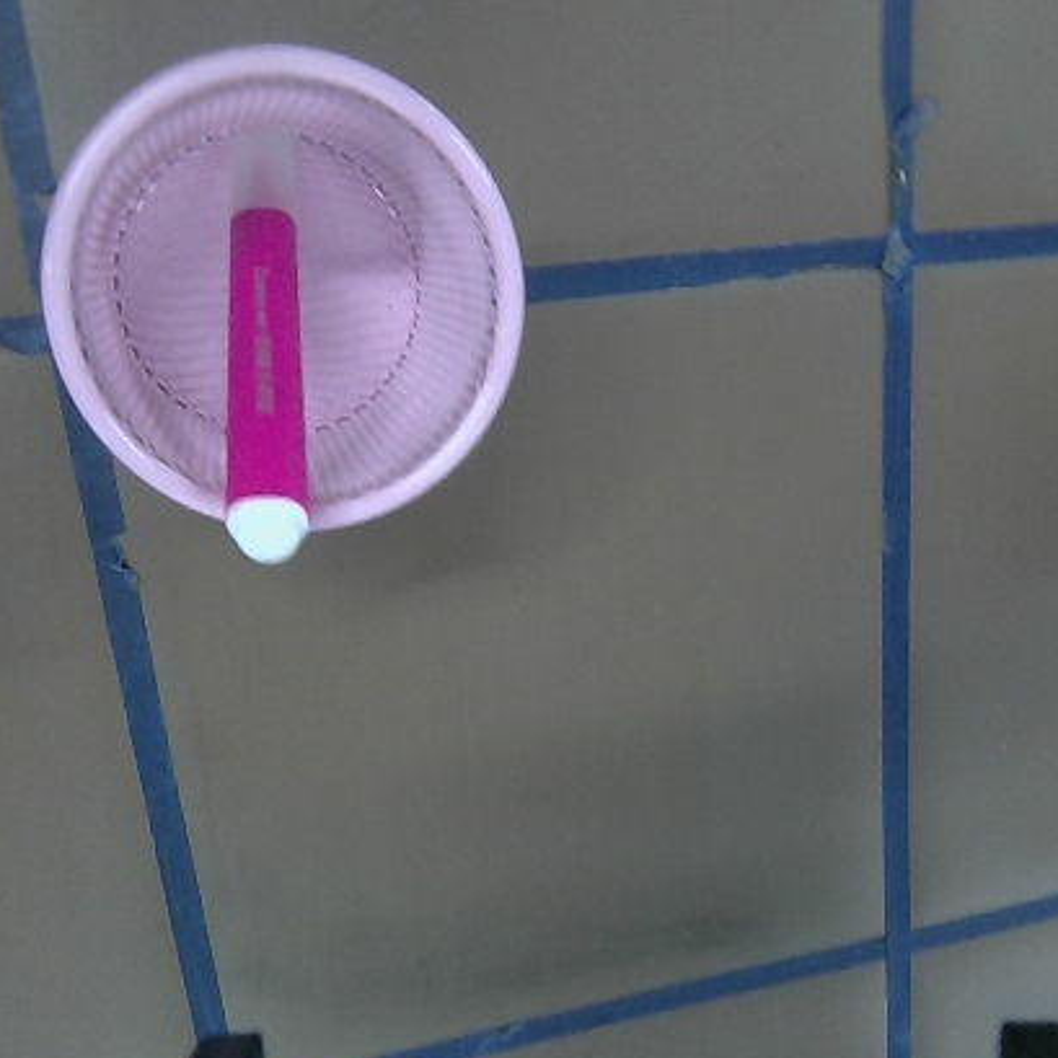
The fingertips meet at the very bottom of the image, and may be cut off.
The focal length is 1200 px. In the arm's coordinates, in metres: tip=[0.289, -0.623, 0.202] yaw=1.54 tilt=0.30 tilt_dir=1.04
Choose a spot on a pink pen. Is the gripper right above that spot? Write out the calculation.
Pink pen: pixel (267, 492)
Spot straight below the gripper: (391, 647)
Error right in the image ~ -0.037 m
Error up in the image ~ 0.064 m
Image right, in the arm's axes = (cos(yaw), sin(yaw)) = (cos(1.54), sin(1.54)) = (0.031, 1.000)
Image up, in the arm's axes = (-sin(yaw), cos(yaw)) = (-1.000, 0.031)
Move = error right * image right + error up * image up = -0.037 * (0.031, 1.000) + 0.064 * (-1.000, 0.031) = (-0.065, -0.035) m
Goal = tip + move = (0.289, -0.623) + (-0.065, -0.035) = (0.224, -0.658) m
Distance to move = sqrt((-0.065)**2 + (-0.035)**2) = 0.074 m
Lined up (within 0.02 m)? 0.074 >= 0.02, so no
